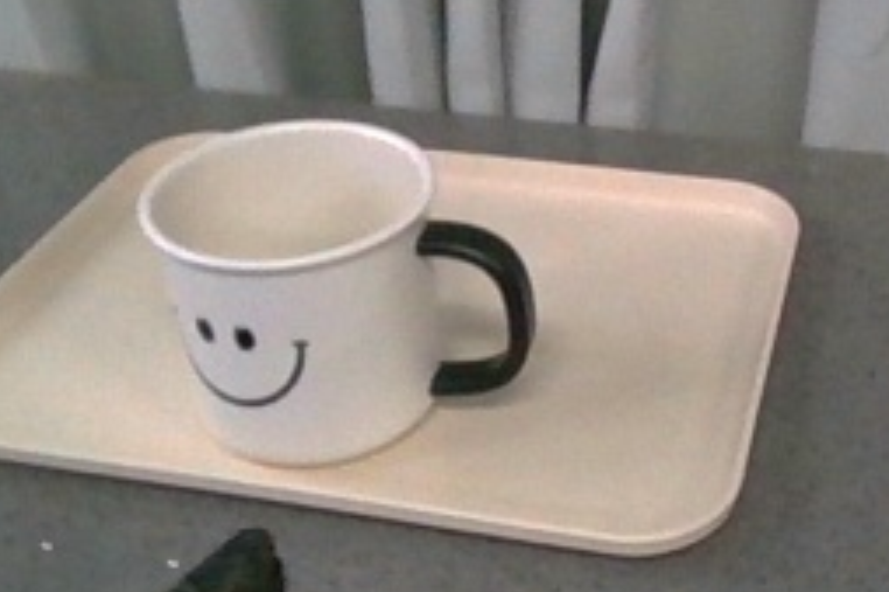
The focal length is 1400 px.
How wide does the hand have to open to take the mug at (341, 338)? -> Best guess: 10.4 cm.
